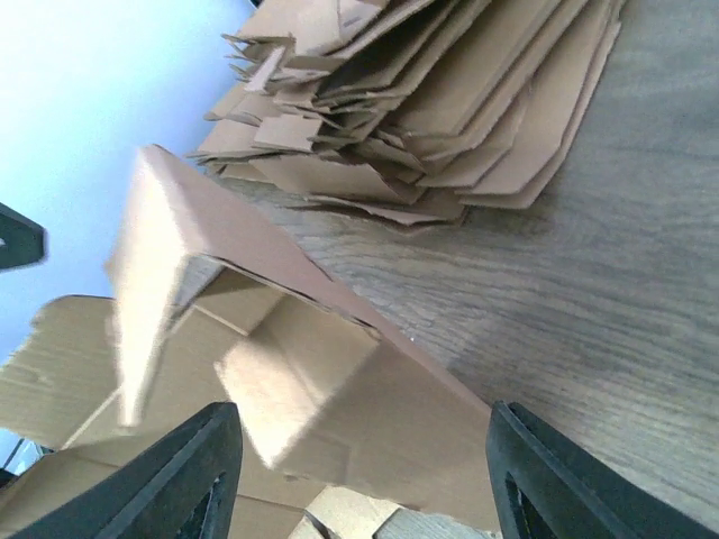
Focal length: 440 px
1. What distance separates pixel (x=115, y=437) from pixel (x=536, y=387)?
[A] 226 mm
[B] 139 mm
[A]
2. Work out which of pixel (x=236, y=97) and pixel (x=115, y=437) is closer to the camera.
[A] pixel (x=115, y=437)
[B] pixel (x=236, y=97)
[A]
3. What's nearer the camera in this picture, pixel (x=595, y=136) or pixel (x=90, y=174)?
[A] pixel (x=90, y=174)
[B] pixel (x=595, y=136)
[B]
